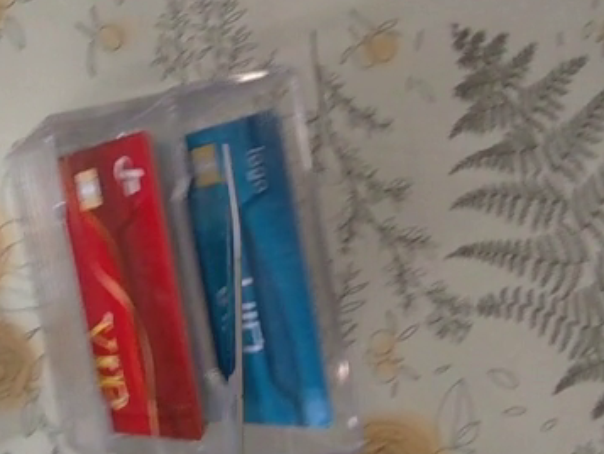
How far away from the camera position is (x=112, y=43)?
21.8 cm

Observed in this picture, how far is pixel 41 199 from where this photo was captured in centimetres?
21.2

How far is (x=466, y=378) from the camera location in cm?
24.8

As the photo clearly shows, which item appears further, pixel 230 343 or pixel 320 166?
pixel 320 166

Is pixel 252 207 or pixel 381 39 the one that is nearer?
pixel 252 207

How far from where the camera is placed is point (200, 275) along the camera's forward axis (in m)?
0.176

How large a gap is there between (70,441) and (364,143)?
14.5cm

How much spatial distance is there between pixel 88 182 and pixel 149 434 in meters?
0.076

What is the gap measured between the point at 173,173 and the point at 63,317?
3.01 inches

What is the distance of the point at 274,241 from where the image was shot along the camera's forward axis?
17.5cm

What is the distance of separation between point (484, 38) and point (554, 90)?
0.109 feet

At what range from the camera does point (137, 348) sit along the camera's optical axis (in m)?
0.186

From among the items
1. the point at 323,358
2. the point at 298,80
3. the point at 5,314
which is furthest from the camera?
the point at 298,80

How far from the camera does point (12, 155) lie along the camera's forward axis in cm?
21.0

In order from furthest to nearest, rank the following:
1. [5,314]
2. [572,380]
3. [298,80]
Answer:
1. [572,380]
2. [298,80]
3. [5,314]

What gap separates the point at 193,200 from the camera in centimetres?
17.6

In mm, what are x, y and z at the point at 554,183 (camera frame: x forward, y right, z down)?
(257, 93, -16)

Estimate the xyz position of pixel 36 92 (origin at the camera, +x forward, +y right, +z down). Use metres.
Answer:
(0.212, -0.087, -0.044)

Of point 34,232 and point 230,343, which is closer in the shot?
point 230,343

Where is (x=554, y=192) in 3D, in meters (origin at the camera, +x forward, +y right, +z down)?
(0.257, 0.093, -0.013)

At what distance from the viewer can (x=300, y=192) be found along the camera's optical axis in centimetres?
17.0

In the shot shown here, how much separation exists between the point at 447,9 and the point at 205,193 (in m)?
0.125
